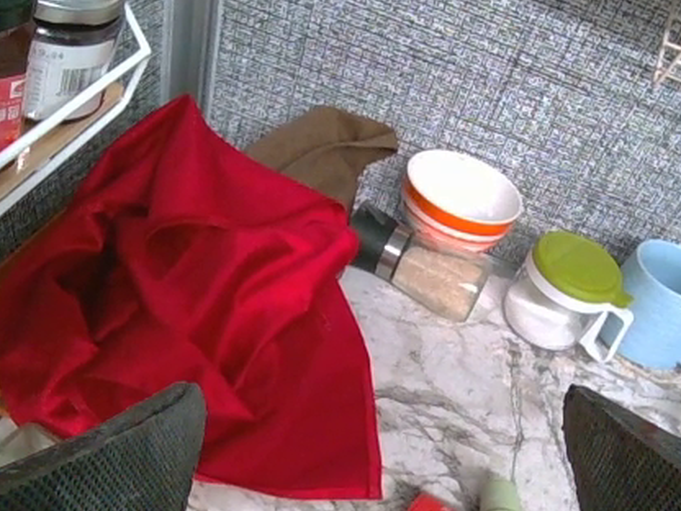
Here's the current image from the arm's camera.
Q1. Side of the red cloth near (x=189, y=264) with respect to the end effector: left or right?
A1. left

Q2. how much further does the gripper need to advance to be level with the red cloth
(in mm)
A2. approx. 241 millimeters

